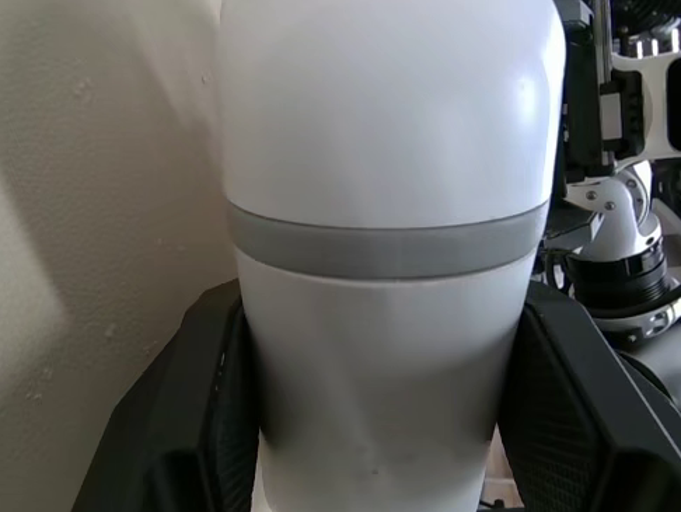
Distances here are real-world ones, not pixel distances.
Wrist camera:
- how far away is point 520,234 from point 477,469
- ~40 mm
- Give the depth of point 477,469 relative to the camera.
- ~85 mm
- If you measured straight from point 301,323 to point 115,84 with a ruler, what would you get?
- ~50 mm
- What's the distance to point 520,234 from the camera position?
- ~67 mm
